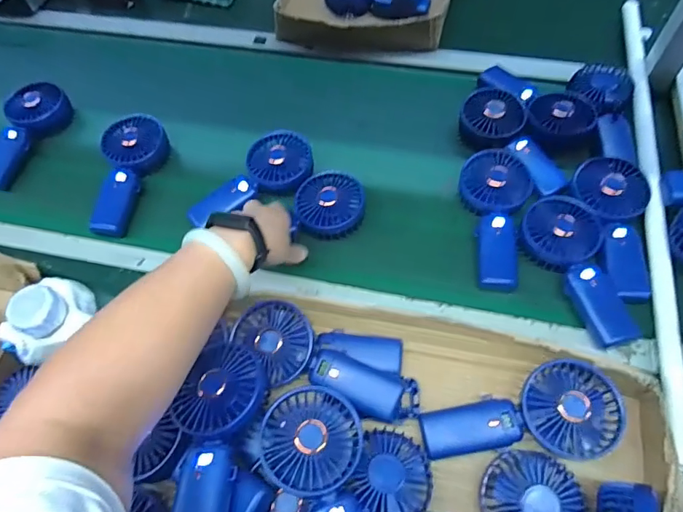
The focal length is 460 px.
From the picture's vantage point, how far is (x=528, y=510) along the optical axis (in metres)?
0.39

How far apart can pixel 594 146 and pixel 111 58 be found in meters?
0.82

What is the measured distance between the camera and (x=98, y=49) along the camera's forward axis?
0.83 meters

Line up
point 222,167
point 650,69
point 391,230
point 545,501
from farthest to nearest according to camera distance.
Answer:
point 222,167, point 650,69, point 391,230, point 545,501

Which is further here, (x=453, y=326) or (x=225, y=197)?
(x=225, y=197)

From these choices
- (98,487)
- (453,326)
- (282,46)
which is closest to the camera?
(98,487)

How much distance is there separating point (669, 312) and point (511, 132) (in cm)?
28.8

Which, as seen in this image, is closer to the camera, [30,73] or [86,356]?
[86,356]

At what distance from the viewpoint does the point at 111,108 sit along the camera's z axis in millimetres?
910

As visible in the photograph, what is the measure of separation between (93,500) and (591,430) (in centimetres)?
39.9

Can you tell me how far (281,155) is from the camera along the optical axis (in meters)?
0.61

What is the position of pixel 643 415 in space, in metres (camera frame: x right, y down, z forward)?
(0.296, 0.157, 0.454)

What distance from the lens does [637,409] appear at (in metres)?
0.46

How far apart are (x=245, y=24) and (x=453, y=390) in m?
0.78

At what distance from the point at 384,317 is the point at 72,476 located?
0.32 m

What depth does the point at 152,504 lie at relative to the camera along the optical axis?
1.406 feet

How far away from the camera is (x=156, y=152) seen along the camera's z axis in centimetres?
64.3

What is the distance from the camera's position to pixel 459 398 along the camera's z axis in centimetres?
47.4

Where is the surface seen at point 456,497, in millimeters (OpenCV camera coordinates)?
(112, 235, 451)

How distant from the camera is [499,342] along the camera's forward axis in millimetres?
473

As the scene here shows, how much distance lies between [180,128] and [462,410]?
0.79m

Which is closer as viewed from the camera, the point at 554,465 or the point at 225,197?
the point at 554,465

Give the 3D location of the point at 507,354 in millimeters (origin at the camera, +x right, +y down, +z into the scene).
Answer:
(170, 101, 472)
